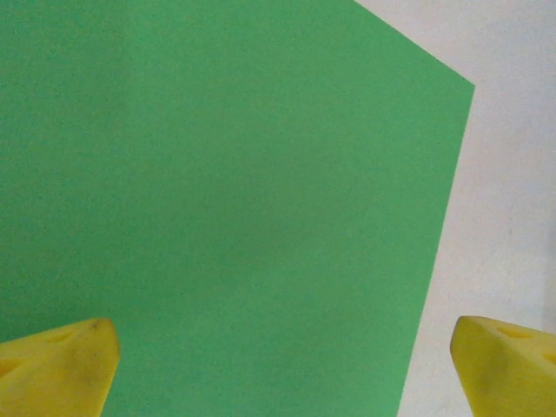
- Is the distance from the camera to point (x=319, y=377) smaller than the distance from the camera to point (x=109, y=243)?
(A) No (B) Yes
- A
- Point (x=199, y=107) — depth?
(A) 12.1 centimetres (B) 19.8 centimetres
- A
- In this picture, how far from the camera is point (x=89, y=187)?
(A) 10.6 centimetres (B) 19.3 centimetres
- A
- Which of point (x=498, y=171) and point (x=234, y=329) is at the front, depth-wise?
(A) point (x=234, y=329) (B) point (x=498, y=171)
- A
